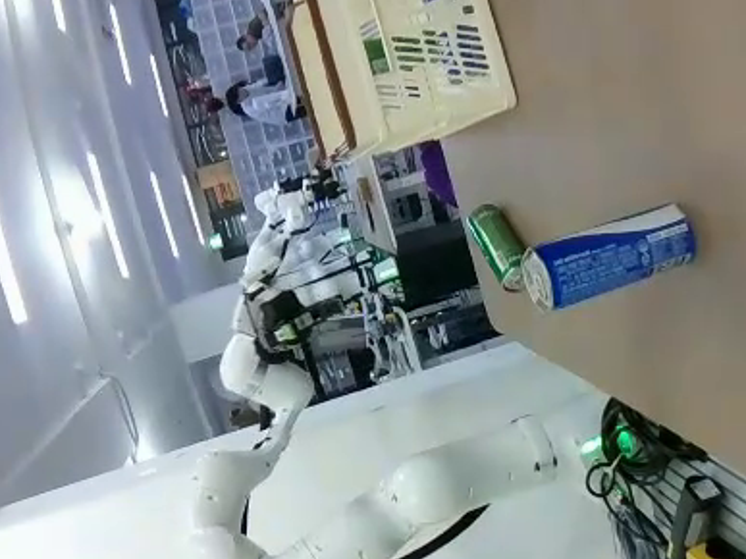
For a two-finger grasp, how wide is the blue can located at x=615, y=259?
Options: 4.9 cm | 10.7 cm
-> 4.9 cm
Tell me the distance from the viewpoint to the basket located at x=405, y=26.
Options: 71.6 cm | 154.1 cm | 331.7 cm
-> 71.6 cm
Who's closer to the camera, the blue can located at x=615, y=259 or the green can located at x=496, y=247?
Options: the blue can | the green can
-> the blue can
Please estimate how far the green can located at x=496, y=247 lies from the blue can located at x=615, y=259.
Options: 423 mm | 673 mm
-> 423 mm
